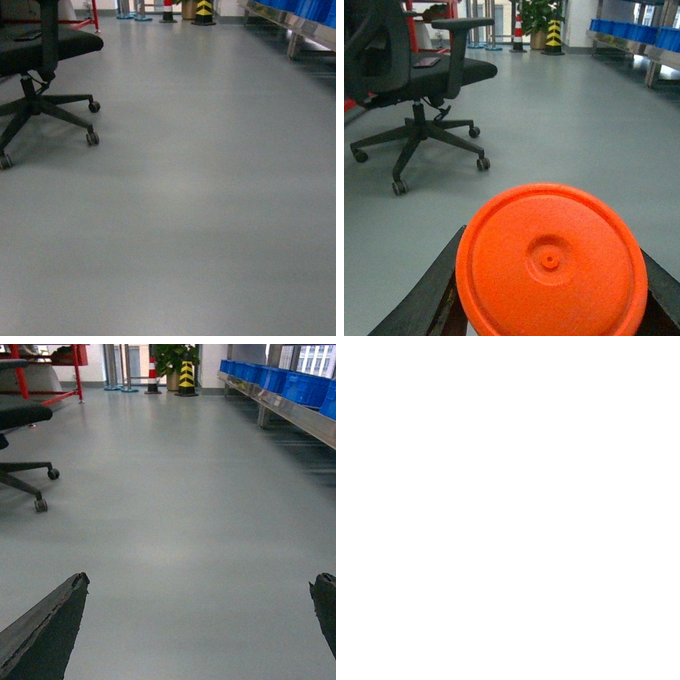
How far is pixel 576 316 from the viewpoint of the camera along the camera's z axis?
6.0 centimetres

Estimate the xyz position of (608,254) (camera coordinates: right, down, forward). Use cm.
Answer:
(2.2, 2.0, 6.4)

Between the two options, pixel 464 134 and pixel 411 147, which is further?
pixel 464 134

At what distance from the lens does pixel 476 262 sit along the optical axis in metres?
0.065

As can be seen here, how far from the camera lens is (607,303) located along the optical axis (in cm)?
6.1

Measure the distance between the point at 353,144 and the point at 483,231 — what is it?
1.424m

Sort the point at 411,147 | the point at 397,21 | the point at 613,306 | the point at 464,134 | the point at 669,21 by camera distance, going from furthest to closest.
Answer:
the point at 669,21, the point at 464,134, the point at 411,147, the point at 397,21, the point at 613,306

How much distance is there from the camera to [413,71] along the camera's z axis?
3.557 feet

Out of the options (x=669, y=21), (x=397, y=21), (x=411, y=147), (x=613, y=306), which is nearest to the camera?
(x=613, y=306)

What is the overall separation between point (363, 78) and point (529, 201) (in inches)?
44.20

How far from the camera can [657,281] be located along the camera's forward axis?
0.216ft

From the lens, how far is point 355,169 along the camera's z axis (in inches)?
49.83

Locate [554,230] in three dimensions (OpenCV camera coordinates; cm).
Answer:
(1.0, 1.5, 6.6)

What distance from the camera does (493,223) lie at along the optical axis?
6.8 cm

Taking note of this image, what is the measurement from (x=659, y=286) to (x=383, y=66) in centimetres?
113.8

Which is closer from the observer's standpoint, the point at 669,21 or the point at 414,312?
the point at 414,312

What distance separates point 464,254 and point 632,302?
0.039 m

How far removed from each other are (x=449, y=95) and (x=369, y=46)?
0.310 metres

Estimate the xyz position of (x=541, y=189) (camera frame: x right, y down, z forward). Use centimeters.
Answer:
(0.7, 0.5, 7.1)

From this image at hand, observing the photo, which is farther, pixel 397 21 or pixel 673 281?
pixel 397 21

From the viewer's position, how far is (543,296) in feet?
0.206

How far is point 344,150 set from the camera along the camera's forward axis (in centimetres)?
142.7
